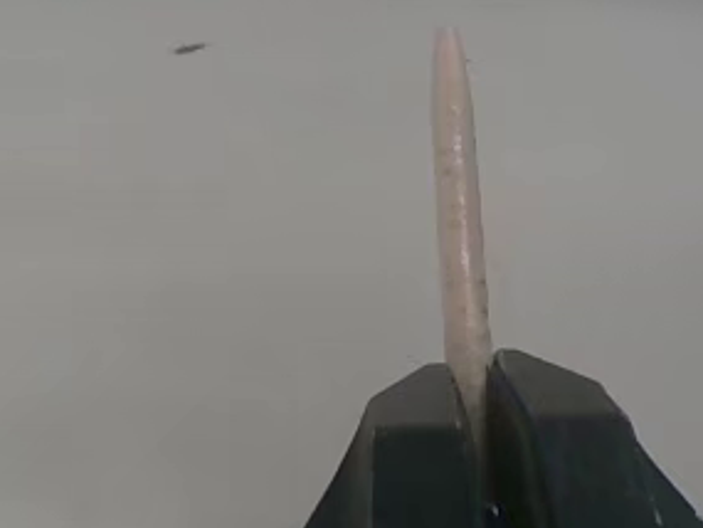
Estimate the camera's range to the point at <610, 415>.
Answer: The point at <610, 415> sits about 7.6 centimeters away.
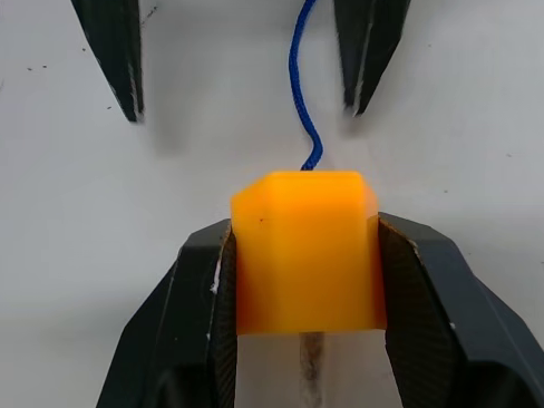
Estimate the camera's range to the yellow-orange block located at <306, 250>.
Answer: The yellow-orange block located at <306, 250> sits about 8.1 centimeters away.
